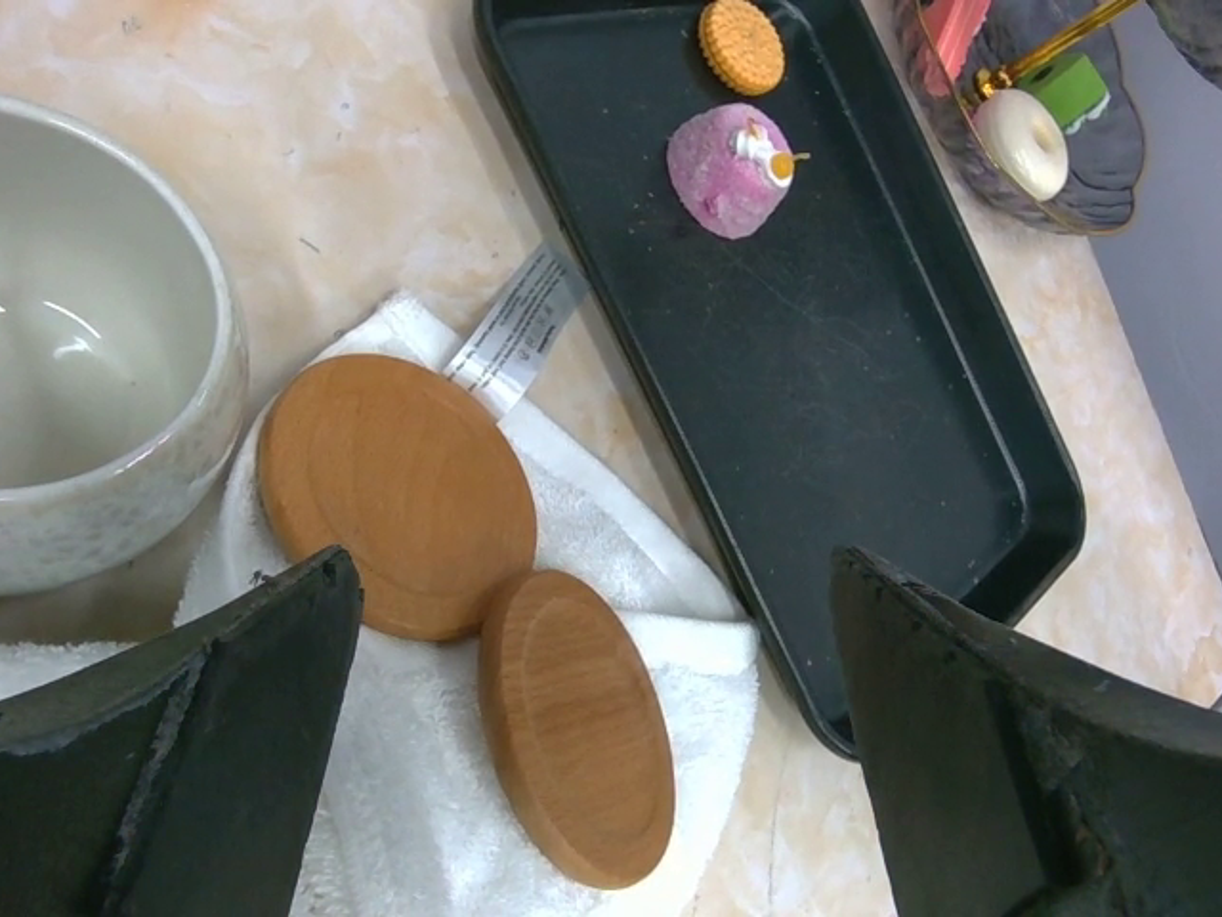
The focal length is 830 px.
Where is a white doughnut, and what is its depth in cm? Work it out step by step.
Pixel: (1020, 132)
Edge pixels: (986, 100), (1064, 178)
Apparent span = √((1064 − 986)² + (178 − 100)²) = 110 px
True span ≈ 6.6 cm
Distance = focal length × true span ÷ apparent span = 830 × 6.6 ÷ 110 = 49.8 cm
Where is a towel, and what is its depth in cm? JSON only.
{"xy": [419, 851], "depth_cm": 17.3}
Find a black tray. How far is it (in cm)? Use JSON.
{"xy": [818, 339], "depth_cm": 38.7}
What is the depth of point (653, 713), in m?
0.27
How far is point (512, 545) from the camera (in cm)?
25.4
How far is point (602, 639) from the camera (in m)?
0.26
